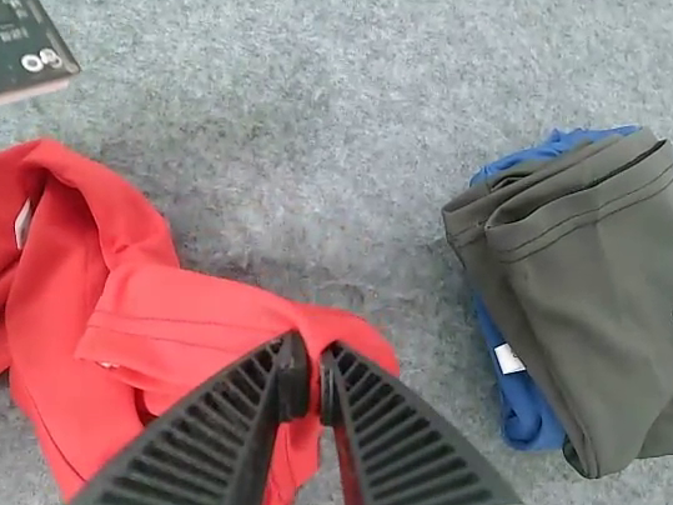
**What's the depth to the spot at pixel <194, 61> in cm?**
31.6 cm

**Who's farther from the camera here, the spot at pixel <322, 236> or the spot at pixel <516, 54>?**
the spot at pixel <516, 54>

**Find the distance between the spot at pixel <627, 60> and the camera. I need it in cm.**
38.0 cm

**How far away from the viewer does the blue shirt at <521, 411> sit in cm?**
27.6 cm

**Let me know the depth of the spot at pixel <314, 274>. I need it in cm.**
30.3 cm

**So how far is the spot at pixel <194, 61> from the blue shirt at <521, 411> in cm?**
25.4 cm

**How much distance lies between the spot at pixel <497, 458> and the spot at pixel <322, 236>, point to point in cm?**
15.2 cm

